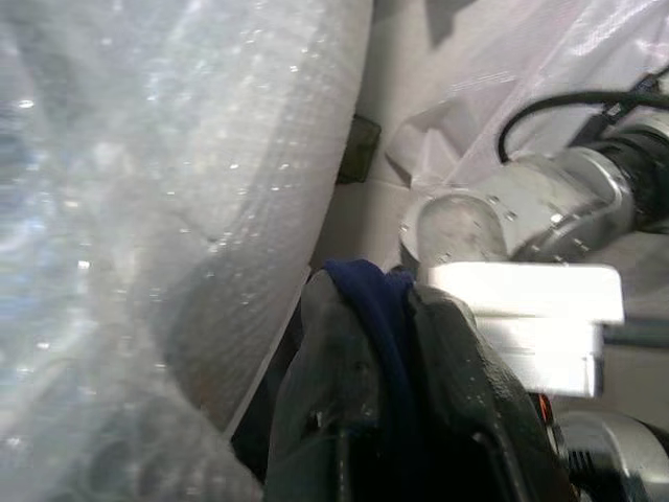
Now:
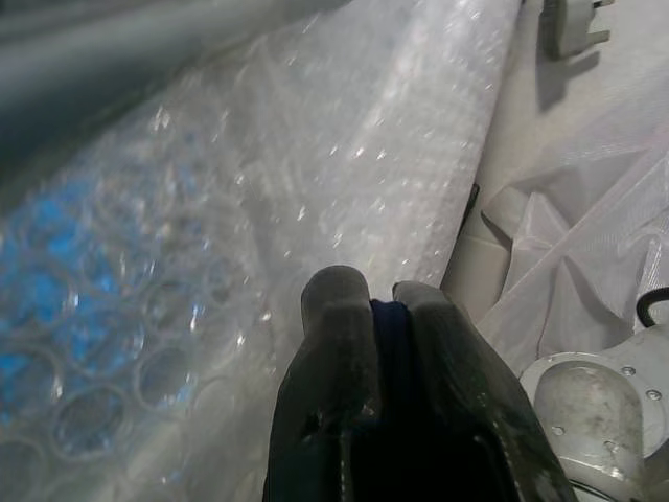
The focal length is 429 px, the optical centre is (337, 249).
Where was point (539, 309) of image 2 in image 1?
hidden
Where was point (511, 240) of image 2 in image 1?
[410, 176]
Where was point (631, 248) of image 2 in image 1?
hidden
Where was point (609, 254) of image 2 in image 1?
hidden
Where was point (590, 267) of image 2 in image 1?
hidden
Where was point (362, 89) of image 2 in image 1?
out of view
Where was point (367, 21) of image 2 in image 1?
out of view
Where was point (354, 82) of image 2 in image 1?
out of view
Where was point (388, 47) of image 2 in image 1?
out of view
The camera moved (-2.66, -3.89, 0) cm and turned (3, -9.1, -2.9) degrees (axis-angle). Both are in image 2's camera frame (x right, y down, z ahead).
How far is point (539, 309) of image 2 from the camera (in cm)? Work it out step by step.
Match in image 1: hidden, so can't triangulate
Estimated depth ~ 41.0 cm
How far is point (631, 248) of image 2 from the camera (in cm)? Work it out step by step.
Match in image 1: hidden, so can't triangulate
Estimated depth ~ 33.9 cm
